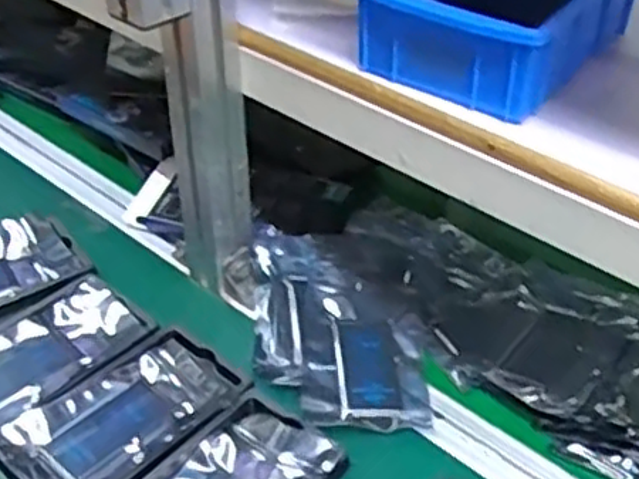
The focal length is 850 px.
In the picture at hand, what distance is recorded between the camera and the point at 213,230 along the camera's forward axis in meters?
0.696

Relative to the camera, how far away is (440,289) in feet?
2.328

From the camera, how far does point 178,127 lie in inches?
24.79

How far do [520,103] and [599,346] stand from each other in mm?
238

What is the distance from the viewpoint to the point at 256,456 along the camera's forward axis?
0.582 m

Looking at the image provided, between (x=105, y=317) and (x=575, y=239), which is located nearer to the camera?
(x=575, y=239)

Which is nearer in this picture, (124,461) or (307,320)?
(124,461)

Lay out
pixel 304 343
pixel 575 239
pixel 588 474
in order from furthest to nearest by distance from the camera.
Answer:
pixel 304 343 > pixel 588 474 > pixel 575 239

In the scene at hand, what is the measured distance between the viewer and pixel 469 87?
0.505 metres

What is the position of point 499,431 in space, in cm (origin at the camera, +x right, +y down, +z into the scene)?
(12.8, 13.6, 61.0)

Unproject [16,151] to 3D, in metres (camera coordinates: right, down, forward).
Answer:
(-0.331, -0.097, 0.945)

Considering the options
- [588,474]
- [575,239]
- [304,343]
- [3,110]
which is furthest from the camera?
[3,110]

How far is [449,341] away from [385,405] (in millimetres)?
85

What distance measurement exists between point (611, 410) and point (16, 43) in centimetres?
79.6

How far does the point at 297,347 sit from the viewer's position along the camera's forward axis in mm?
647

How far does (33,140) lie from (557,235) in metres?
0.638

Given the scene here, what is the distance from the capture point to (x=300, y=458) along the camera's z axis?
57.1 centimetres

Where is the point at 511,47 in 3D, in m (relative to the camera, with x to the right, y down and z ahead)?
(0.107, -0.107, 0.464)

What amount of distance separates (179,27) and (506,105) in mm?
227

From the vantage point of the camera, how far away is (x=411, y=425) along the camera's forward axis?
602mm

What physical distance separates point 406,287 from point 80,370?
0.261 m

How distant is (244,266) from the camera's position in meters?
0.709

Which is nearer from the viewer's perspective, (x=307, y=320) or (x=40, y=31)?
(x=307, y=320)
